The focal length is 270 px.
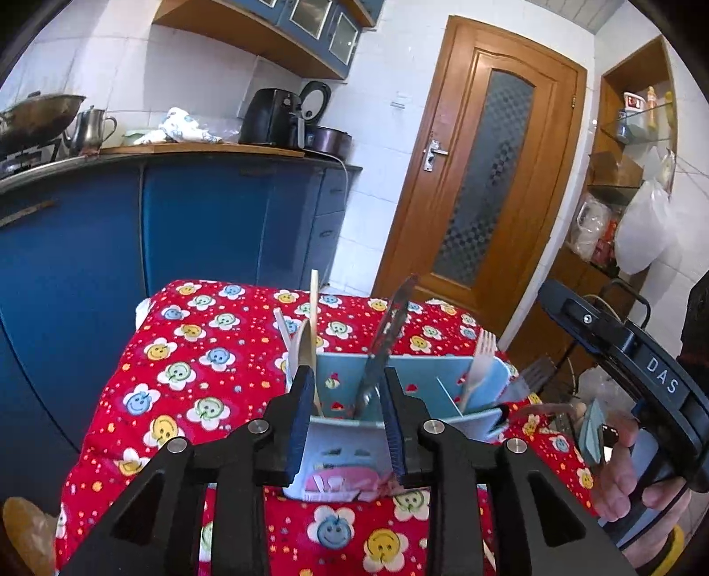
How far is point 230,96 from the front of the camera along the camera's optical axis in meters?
0.965

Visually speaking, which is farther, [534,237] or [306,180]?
[534,237]

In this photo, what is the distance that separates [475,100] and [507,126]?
8.31 inches

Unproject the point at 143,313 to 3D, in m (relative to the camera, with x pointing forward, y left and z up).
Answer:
(0.354, 0.346, -0.037)

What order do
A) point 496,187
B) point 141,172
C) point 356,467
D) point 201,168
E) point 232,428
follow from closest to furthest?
1. point 356,467
2. point 232,428
3. point 141,172
4. point 201,168
5. point 496,187

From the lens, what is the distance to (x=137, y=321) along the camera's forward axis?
1.141 feet

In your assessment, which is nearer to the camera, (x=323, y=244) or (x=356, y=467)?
(x=356, y=467)

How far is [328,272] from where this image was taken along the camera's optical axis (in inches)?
67.88

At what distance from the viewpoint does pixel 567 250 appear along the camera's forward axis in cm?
104.5

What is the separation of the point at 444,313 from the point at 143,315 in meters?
0.547

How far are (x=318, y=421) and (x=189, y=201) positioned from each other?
632 millimetres

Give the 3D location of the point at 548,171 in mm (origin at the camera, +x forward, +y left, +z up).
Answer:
(1110, -1039, 643)

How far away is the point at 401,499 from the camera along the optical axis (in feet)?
0.598

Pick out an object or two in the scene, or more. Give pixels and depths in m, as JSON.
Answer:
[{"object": "wooden door", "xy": [484, 176], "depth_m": 1.259}, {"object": "knife", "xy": [386, 337], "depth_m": 0.182}, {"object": "white fork", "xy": [479, 358], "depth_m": 0.222}, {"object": "pale spoon", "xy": [305, 349], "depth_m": 0.156}, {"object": "light blue divided utensil holder", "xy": [426, 369], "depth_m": 0.212}, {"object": "red flowered tablecloth", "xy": [177, 377], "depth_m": 0.230}]

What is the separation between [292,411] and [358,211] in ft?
5.132

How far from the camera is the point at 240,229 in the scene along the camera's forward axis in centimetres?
79.3

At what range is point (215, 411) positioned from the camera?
215mm

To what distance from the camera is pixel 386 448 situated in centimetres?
14.6
